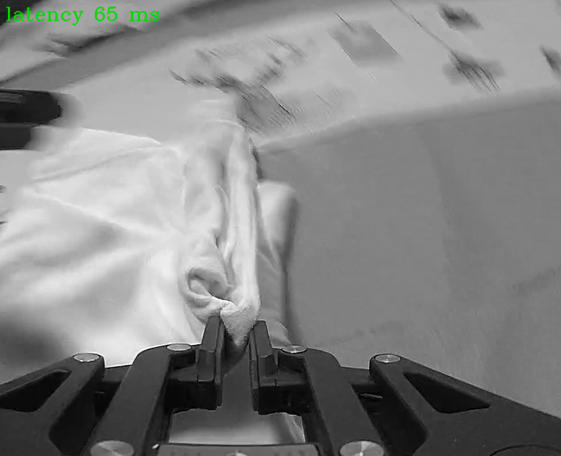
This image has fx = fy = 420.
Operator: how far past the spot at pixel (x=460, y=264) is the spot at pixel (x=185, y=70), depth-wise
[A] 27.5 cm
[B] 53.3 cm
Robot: A
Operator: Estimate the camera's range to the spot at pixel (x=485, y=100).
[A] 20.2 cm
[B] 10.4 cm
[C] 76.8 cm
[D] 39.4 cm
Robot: D
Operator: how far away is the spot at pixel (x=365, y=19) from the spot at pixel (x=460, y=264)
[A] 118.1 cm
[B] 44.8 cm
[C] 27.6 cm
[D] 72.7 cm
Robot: B
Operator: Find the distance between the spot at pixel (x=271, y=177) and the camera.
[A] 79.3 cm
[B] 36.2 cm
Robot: B
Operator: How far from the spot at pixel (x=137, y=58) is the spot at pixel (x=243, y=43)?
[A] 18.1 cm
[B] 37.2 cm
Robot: A
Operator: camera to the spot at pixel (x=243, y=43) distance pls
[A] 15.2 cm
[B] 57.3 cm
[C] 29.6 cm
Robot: B
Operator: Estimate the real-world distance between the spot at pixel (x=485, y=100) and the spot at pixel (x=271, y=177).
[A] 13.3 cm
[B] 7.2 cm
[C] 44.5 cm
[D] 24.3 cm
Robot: D
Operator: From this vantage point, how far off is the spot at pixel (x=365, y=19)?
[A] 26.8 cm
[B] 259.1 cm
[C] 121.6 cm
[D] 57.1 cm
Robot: D
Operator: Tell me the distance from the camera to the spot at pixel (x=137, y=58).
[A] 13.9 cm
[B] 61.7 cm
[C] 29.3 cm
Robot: B
